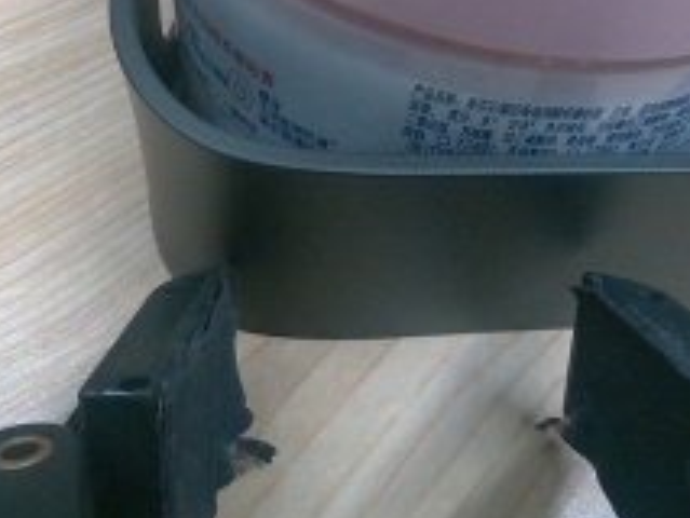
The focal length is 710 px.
[request] camera distance: the surface at (192, 448) less than the surface at (497, 335)? Reply YES or NO.
[reply] YES
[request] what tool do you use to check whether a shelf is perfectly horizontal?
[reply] a spirit level
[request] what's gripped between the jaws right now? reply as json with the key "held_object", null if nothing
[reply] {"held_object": null}
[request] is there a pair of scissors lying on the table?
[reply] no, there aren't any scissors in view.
[request] Tell me the distance from the viewpoint to the tub seen at (432, 63). Use mm. Use a full sentence.
[reply] The tub seen at (432, 63) appears at a camera distance of 78 millimetres.
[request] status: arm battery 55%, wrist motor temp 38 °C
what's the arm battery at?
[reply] 55%
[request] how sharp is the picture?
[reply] a bit soft and blurry
[request] How far away from the viewer does the surface at (315, 4) sit in mm? Use a full sentence.
[reply] The surface at (315, 4) appears at a camera distance of 78 millimetres.
